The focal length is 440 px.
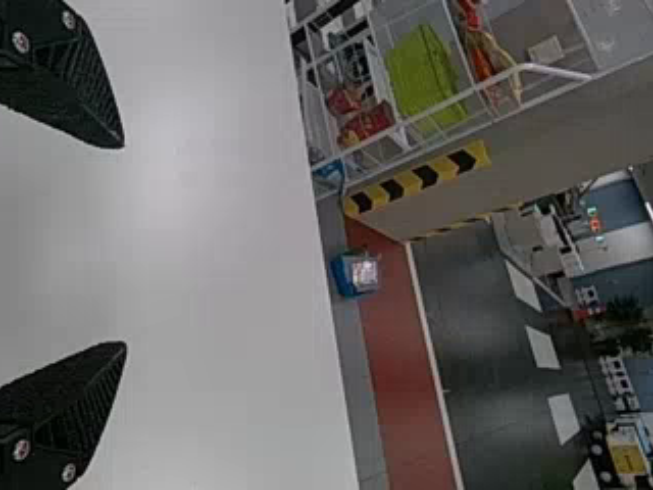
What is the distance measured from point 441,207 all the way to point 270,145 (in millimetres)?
2292

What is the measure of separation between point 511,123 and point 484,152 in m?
0.17

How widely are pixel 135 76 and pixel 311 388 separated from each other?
0.34 m

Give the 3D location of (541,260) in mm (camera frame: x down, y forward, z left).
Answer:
(256, 7676, -3592)

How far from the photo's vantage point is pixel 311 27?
203.1 centimetres

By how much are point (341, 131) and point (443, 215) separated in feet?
4.01

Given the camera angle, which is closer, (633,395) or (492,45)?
(492,45)

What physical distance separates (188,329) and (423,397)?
2.79 meters

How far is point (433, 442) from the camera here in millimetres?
2785

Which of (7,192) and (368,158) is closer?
(7,192)

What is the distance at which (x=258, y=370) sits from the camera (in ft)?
1.29

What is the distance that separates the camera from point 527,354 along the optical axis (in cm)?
571.7

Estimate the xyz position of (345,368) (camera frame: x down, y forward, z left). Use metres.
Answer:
(0.601, 2.170, -0.091)

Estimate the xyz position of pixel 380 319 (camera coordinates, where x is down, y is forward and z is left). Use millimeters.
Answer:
(447, 2694, -320)

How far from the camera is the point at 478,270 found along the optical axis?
5077mm

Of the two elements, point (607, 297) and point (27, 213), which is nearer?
point (27, 213)

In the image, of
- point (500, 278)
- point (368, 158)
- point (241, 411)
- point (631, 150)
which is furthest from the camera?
point (500, 278)

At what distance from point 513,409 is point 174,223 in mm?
4750

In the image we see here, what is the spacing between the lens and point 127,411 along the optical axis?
27.4 centimetres

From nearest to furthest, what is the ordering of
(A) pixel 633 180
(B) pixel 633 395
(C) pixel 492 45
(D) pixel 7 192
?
(D) pixel 7 192, (C) pixel 492 45, (A) pixel 633 180, (B) pixel 633 395

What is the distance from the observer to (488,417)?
12.363ft

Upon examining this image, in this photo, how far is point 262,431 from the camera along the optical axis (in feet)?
1.22

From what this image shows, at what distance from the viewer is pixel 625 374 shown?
1039.0 cm
